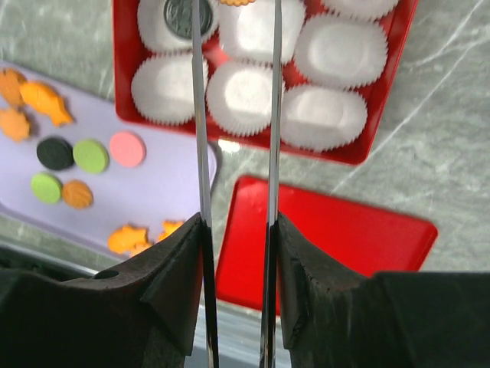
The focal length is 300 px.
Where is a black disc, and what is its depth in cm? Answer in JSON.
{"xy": [55, 151], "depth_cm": 37.7}
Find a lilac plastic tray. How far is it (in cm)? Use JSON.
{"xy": [155, 192], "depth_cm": 39.1}
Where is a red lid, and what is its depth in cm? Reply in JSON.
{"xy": [371, 239], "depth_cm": 37.3}
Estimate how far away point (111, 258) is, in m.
0.449
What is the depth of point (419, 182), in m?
0.339
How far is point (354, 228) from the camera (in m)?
0.371
